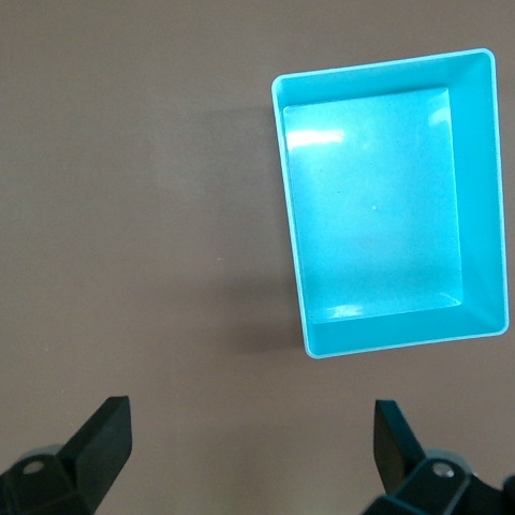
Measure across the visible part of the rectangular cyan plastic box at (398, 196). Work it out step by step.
Actual span ≈ 31.7 cm
Edge pixels: (381, 64), (418, 344)
Span in the image = √((418 − 381)² + (344 − 64)²) = 282 px
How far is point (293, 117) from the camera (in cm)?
53.9
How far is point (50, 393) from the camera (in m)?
0.593
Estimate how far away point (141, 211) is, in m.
0.558
